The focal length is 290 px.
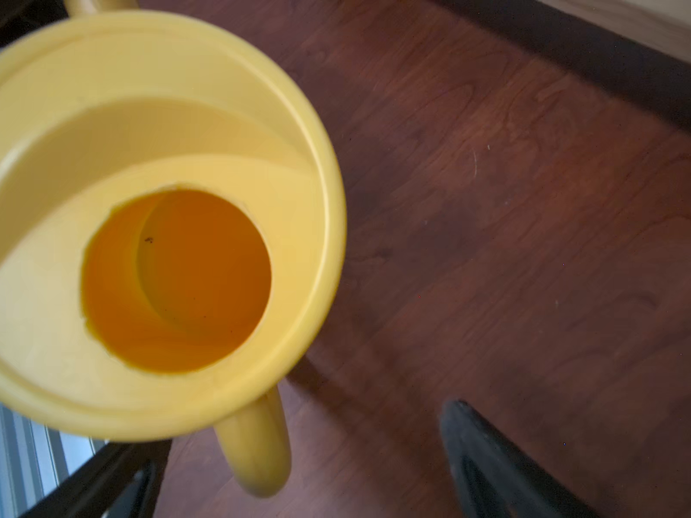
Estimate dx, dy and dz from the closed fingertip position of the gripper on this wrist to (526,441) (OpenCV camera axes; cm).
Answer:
(10.0, 3.5, 6.3)

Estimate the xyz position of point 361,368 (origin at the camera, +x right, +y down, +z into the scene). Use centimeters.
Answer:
(0.8, 6.1, 17.8)

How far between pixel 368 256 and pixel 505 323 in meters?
0.087

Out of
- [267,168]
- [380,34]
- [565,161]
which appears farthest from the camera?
[380,34]

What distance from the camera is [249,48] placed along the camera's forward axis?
2.26 inches

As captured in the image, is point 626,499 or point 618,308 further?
point 618,308

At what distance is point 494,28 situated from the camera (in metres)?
0.261

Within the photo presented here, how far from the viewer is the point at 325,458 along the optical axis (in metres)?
0.164

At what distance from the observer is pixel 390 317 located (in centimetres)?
18.7

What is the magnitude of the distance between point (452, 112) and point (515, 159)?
58 millimetres

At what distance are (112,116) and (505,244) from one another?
0.204 m

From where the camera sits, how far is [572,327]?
0.175m

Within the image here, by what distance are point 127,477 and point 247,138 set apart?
0.279 ft

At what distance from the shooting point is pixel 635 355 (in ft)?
0.549

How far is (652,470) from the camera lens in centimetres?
15.1

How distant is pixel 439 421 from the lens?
0.165 metres

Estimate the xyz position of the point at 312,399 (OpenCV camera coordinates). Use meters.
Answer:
(-0.021, 0.079, 0.175)

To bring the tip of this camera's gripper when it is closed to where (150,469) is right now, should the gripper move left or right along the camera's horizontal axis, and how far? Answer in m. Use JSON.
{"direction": "left", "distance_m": 0.045}

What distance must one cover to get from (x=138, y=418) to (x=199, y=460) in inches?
6.45

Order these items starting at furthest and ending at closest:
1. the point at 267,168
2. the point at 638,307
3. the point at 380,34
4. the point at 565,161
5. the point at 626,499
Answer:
the point at 380,34, the point at 565,161, the point at 638,307, the point at 626,499, the point at 267,168

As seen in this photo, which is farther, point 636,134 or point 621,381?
point 636,134

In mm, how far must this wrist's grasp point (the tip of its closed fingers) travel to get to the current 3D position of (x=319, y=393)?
85

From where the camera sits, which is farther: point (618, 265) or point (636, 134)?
point (636, 134)

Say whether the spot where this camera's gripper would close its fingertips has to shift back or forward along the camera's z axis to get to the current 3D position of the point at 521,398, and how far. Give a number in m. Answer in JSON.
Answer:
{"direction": "forward", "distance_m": 0.070}

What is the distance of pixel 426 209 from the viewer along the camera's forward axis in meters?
0.210

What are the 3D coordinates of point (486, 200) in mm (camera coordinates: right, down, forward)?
(92, -36, 207)

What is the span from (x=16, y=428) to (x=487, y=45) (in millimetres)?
468
